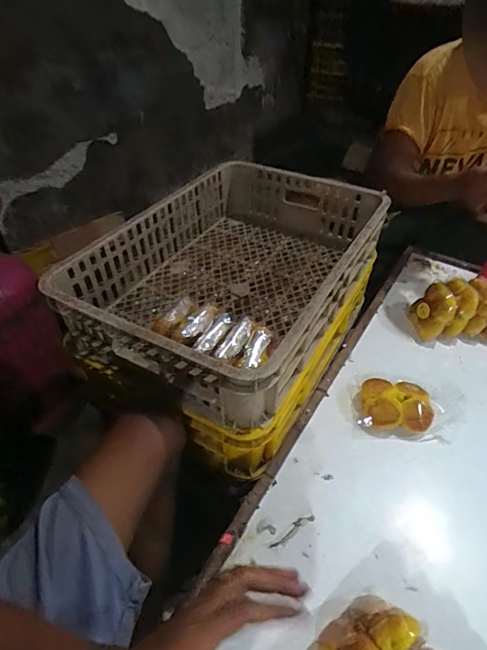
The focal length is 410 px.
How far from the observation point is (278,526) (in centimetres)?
61.5

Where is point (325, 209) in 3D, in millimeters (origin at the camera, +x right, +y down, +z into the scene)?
(192, -271, 962)

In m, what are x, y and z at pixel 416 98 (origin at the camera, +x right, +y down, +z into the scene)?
(0.403, -0.526, 0.950)

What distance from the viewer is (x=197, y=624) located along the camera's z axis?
30.1 centimetres

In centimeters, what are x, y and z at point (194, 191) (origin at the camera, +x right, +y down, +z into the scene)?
(-11.0, -30.0, 91.8)

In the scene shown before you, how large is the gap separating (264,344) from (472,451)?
42.7 cm

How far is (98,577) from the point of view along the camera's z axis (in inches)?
18.46

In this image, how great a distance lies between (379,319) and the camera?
3.090ft

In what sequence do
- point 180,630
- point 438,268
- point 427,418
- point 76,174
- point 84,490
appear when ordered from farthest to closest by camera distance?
point 76,174 → point 438,268 → point 427,418 → point 84,490 → point 180,630

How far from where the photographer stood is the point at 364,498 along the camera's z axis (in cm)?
64.7

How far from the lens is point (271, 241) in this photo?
0.991 m

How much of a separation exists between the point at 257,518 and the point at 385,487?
21.3 cm

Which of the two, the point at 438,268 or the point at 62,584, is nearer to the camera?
the point at 62,584

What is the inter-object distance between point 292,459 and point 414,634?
0.980 feet

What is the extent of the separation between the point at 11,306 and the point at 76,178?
0.702m

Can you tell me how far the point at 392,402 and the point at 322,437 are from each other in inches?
5.54

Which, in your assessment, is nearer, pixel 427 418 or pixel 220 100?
pixel 427 418

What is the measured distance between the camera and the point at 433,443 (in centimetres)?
71.2

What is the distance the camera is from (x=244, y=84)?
6.198 ft

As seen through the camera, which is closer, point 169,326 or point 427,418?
point 169,326

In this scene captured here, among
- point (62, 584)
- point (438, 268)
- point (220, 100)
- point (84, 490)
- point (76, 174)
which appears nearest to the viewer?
point (62, 584)

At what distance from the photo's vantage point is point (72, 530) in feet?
1.553

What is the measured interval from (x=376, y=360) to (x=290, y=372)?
0.314 metres
